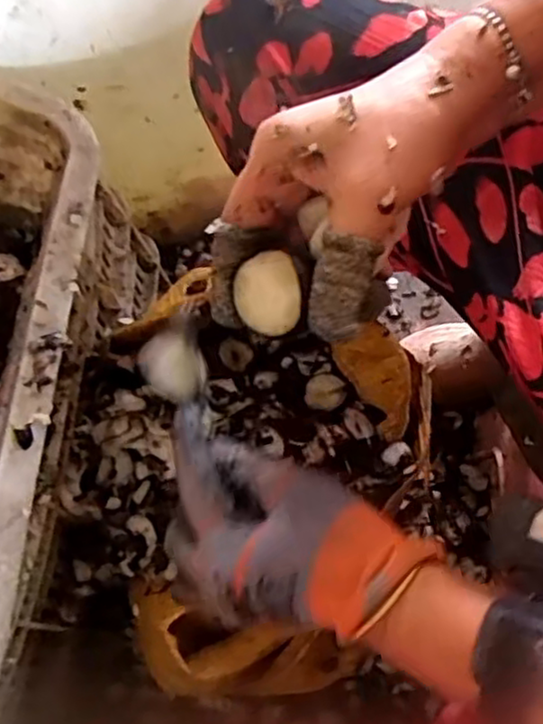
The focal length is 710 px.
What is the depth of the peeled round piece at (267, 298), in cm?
30.2
